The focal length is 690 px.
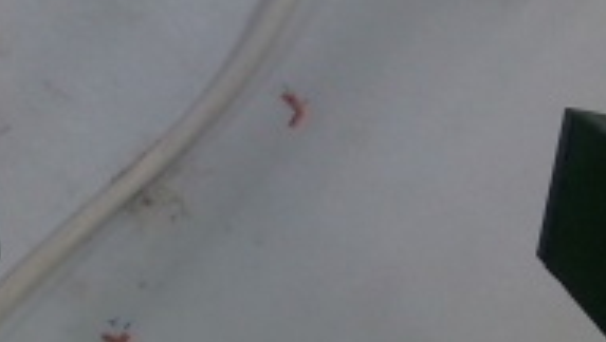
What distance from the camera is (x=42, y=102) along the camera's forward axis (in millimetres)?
213

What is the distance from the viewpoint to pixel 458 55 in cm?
22.3

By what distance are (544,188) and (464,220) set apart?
0.088 ft

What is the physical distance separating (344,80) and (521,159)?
62 mm

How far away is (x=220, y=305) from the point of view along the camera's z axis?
0.23 meters

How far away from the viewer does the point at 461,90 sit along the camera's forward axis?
22.5cm

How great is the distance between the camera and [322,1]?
21.7 centimetres

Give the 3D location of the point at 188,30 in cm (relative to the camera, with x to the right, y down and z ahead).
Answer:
(-3.7, -4.5, 21.4)

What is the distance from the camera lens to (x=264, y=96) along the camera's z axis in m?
0.22

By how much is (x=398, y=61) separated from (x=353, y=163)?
0.114 feet

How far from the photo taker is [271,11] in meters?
0.21

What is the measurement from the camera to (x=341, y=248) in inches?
8.95

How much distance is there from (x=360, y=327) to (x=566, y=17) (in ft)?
0.39

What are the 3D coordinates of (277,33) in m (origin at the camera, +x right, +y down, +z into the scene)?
(-0.008, -0.044, 0.216)

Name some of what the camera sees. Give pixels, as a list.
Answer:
- cable (249, 58)
